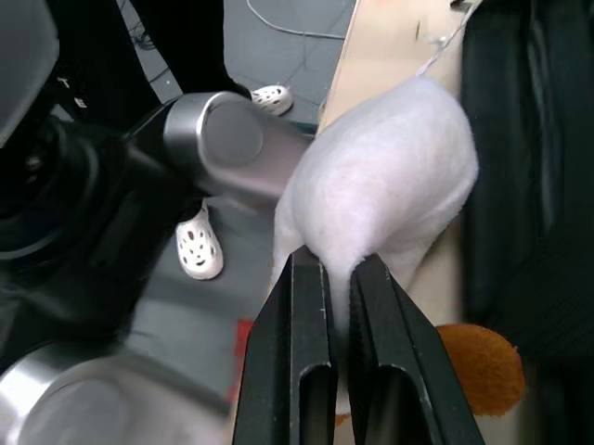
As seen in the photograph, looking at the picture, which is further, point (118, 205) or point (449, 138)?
point (118, 205)

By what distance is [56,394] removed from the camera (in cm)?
21.3

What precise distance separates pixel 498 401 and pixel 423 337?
37 mm

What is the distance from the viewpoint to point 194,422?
26.9 cm

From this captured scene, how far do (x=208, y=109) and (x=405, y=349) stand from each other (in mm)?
267

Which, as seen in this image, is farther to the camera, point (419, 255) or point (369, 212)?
point (419, 255)

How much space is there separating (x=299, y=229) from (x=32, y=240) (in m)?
0.188

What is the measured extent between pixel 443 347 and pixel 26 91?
191 mm

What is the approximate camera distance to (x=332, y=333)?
0.066 m

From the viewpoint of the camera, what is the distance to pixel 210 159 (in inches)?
11.51

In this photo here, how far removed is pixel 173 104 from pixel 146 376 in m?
0.215

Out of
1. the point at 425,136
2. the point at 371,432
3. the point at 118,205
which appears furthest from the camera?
the point at 118,205

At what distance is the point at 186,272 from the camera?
957 mm

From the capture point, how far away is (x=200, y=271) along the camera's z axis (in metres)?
0.900

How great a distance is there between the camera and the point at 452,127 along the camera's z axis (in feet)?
0.332

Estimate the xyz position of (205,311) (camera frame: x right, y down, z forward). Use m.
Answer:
(-0.230, 0.228, 0.901)

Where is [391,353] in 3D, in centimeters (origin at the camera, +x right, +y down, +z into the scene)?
(1.6, 2.3, 6.2)

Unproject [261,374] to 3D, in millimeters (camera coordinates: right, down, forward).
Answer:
(-6, 25, 60)

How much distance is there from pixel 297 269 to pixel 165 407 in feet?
0.793

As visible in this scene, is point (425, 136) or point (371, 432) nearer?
point (371, 432)

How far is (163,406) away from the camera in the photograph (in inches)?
10.18

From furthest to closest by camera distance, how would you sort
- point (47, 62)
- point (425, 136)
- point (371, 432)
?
point (47, 62) → point (425, 136) → point (371, 432)

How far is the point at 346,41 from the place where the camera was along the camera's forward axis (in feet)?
0.817
